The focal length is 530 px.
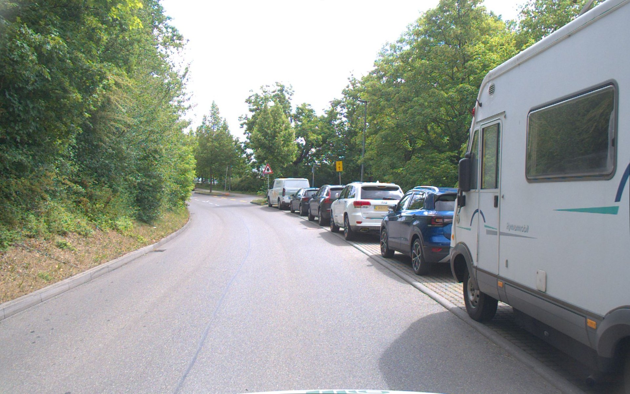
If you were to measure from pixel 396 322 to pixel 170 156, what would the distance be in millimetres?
14888

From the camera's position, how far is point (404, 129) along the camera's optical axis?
90.1ft

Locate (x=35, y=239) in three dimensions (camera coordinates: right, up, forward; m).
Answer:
(-5.27, -0.81, 9.81)

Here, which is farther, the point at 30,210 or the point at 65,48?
the point at 30,210

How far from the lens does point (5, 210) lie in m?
9.34

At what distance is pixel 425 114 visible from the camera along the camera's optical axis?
2443 cm

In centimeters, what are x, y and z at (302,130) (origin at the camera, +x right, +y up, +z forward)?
(-192, 671, 5858)

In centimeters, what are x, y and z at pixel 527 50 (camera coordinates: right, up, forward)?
(198, 130, 505)

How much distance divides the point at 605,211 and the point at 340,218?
14.2 metres

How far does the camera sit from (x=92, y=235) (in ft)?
38.7

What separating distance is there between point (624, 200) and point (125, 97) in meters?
12.4

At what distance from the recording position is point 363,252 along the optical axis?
13652 mm

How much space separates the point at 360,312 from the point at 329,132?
172ft

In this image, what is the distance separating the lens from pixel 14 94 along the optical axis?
29.5 ft

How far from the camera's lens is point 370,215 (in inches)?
612

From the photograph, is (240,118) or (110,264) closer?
(110,264)

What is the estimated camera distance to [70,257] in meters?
9.88

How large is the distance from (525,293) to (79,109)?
893 cm

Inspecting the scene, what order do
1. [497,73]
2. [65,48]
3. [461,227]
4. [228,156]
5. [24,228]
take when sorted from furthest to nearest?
[228,156], [24,228], [65,48], [461,227], [497,73]

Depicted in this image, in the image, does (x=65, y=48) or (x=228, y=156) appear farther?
(x=228, y=156)

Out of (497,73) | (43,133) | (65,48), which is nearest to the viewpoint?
(497,73)

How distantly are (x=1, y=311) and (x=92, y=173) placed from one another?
7.90m

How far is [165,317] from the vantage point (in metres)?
6.70
